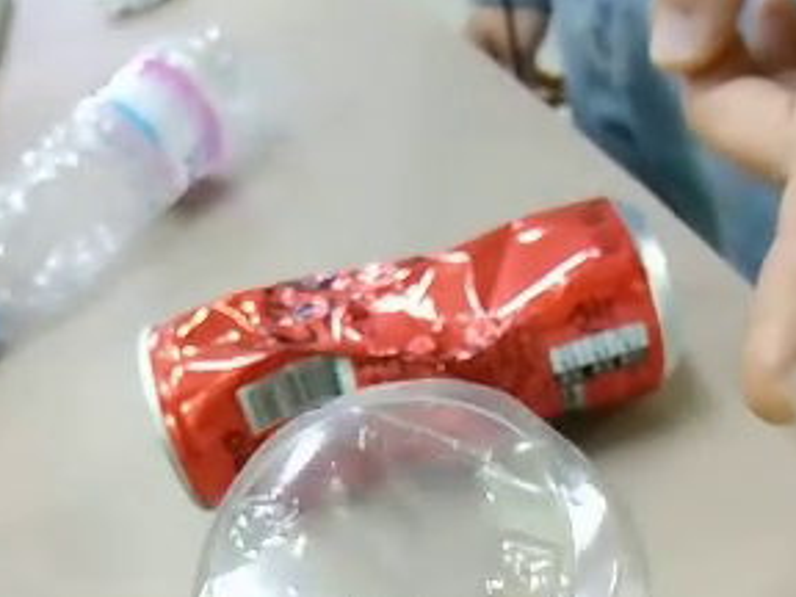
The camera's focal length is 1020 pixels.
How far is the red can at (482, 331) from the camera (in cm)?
23.8
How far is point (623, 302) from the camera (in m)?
0.226
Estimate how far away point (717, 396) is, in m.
0.251
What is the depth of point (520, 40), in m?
0.636
